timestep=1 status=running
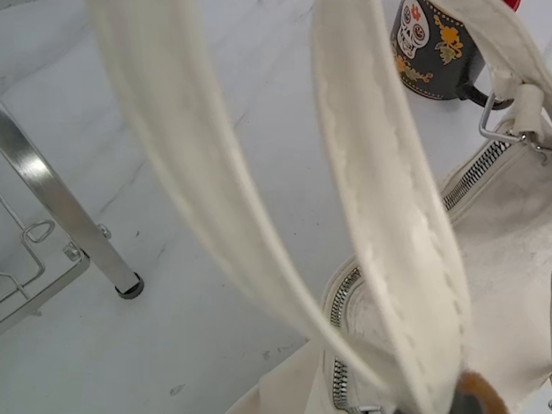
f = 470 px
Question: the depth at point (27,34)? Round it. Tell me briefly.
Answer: Point (27,34) is at a depth of 44 cm.

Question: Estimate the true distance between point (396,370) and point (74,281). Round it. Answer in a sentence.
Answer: The actual distance between point (396,370) and point (74,281) is close to 32 cm.

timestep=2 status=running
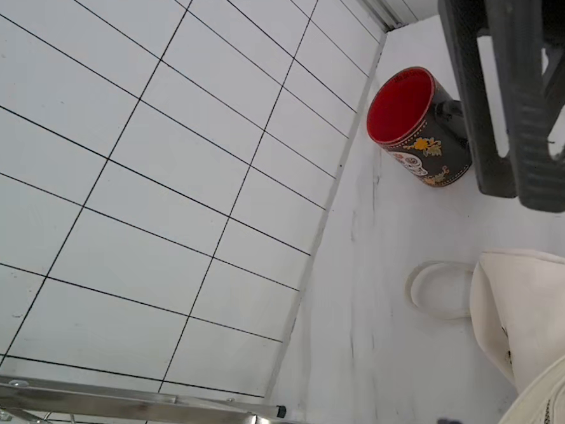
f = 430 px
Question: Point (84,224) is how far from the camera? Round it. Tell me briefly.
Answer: Point (84,224) sits 55 cm from the camera.

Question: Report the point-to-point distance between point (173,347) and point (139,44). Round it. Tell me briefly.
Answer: distance from point (173,347) to point (139,44) is roughly 35 cm

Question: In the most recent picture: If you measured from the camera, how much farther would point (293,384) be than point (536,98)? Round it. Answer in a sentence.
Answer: The depth gap between point (536,98) and the farther point (293,384) is 49 cm.

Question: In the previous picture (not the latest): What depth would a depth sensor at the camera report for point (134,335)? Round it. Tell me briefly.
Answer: The range from the camera to point (134,335) is 36 cm.

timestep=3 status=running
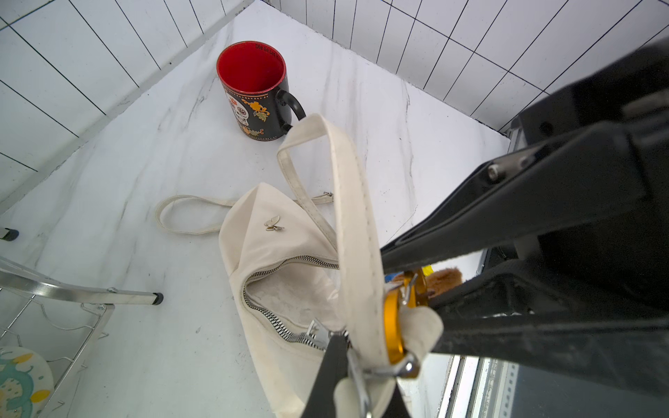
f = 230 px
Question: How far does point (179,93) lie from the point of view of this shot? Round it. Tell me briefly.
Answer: The camera's distance to point (179,93) comes out to 44 cm.

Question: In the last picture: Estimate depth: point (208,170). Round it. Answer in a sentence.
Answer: The estimated depth of point (208,170) from the camera is 40 cm.

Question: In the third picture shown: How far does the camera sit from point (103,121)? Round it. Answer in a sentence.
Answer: Seen from the camera, point (103,121) lies at a depth of 40 cm.

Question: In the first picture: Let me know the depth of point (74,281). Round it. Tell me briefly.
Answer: Point (74,281) lies at roughly 37 cm from the camera.

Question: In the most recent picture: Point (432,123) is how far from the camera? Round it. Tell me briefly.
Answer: The camera sees point (432,123) at a depth of 52 cm.

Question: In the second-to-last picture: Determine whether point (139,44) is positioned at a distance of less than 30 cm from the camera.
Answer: No.

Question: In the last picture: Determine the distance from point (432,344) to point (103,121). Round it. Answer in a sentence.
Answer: A straight line from point (432,344) to point (103,121) would be 58 cm long.

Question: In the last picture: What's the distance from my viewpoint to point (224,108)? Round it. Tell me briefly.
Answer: Looking through the camera, point (224,108) is about 45 cm away.

